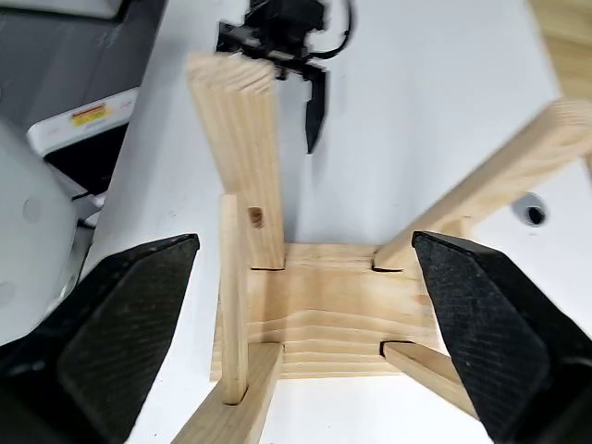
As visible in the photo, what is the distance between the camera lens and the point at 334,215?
0.377 m

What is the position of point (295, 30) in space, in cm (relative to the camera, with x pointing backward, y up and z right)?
(-26.4, 18.7, -0.6)

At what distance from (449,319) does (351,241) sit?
0.937ft

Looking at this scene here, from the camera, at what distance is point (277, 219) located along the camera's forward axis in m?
0.213

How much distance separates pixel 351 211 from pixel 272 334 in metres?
0.192

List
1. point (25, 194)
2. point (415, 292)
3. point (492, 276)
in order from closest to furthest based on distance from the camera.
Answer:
point (492, 276) < point (25, 194) < point (415, 292)

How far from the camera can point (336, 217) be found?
0.376 m

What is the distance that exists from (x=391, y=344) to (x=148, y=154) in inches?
14.85

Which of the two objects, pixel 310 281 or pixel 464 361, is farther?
pixel 310 281

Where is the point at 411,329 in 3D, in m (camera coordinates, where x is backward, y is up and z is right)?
(-0.303, -0.106, 0.117)

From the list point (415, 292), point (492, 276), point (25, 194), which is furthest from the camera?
point (415, 292)

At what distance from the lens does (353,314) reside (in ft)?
0.977

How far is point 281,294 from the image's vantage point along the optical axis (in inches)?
11.67

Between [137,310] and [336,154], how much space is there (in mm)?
382

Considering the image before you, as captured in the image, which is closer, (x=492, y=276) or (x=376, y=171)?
(x=492, y=276)

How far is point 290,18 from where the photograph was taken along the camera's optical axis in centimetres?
25.2

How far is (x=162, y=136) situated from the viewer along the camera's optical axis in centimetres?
38.9

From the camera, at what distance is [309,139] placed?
0.327 meters

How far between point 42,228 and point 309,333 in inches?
10.25

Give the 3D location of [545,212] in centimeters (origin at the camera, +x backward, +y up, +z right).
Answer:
(-43.5, 2.9, 37.6)

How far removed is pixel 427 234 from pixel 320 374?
236mm

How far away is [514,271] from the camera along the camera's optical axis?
2.49 inches

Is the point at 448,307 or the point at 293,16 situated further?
the point at 293,16
